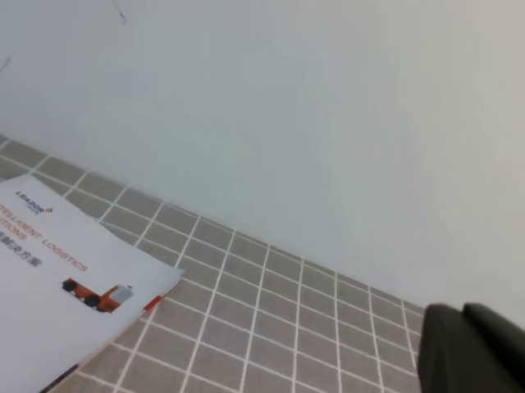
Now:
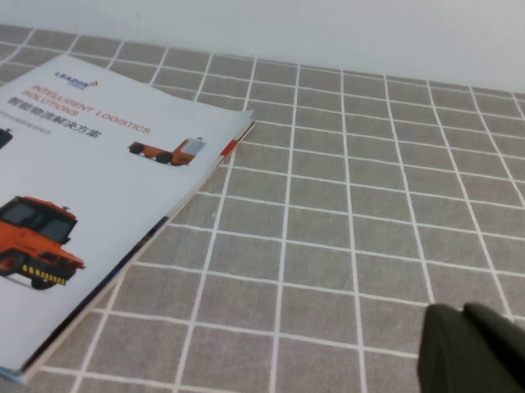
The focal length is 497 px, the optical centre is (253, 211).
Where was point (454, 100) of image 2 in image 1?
[353, 296]
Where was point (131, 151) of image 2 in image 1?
[64, 287]
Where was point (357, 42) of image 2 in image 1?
[286, 227]
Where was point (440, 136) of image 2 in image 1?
[334, 329]
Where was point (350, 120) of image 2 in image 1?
[264, 296]
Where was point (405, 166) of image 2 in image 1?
[298, 353]
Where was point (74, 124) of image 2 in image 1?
[19, 248]
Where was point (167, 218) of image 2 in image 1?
[78, 366]
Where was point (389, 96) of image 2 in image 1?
[302, 280]
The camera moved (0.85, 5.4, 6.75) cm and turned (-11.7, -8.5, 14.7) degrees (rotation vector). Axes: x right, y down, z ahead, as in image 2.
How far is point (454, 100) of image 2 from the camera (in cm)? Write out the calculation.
In image 1: (353, 296)
Lens distortion: small
Corrected for the turn = (353, 296) rotated by (11.7, 8.5, -14.7) degrees = (437, 157)
Shift in y = 157 - 100 = 57 px
Pixels from centre = 157 - 211 = -54 px
Depth = (focal length · move down - pixels from centre · move ahead) / shift = (497 · 5.4 - (-54) · 6.75) / 57 = (2683.8 - (-364.5)) / 57 = 3048.3 / 57 = 53.5 cm
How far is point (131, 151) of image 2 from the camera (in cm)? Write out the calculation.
In image 1: (64, 287)
Lens distortion: small
Corrected for the turn = (64, 287) rotated by (11.7, 8.5, -14.7) degrees = (158, 218)
Shift in y = 218 - 151 = 67 px
Pixels from centre = 218 - 211 = 7 px
Depth = (focal length · move down - pixels from centre · move ahead) / shift = (497 · 5.4 - 7 · 6.75) / 67 = (2683.8 - 47.25) / 67 = 2636.55 / 67 = 39.4 cm
